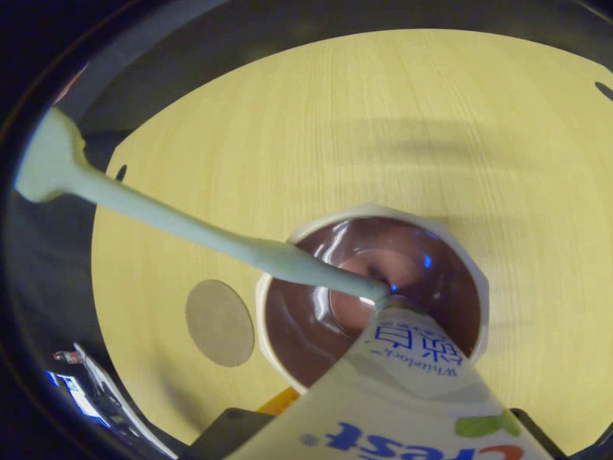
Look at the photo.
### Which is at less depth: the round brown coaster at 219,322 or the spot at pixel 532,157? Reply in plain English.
The spot at pixel 532,157 is closest.

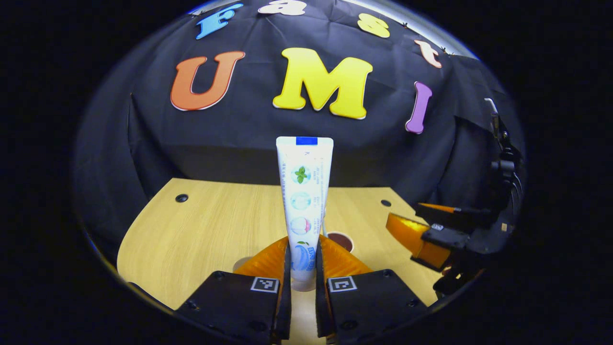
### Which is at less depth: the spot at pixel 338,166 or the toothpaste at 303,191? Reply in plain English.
The toothpaste at 303,191 is closest.

